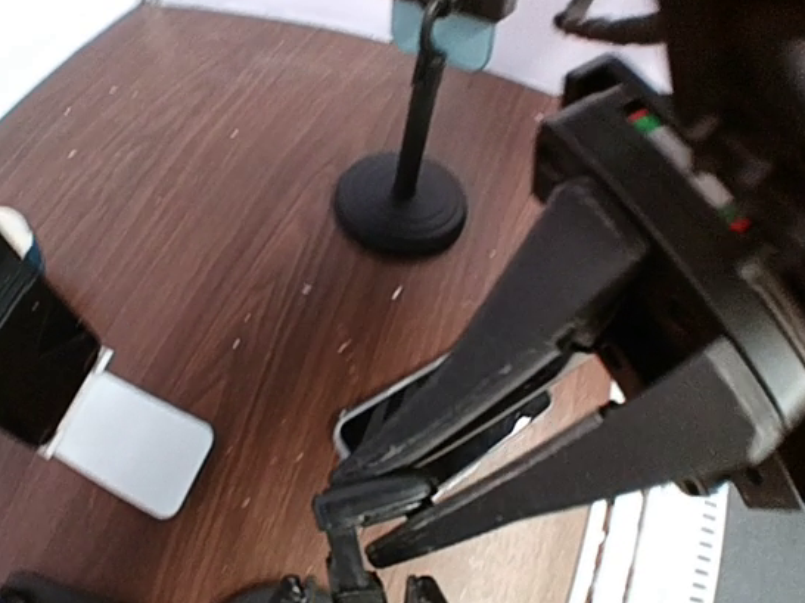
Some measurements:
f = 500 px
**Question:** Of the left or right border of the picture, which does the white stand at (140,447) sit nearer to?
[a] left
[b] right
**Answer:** [a] left

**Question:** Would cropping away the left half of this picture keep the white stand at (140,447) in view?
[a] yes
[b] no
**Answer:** [b] no

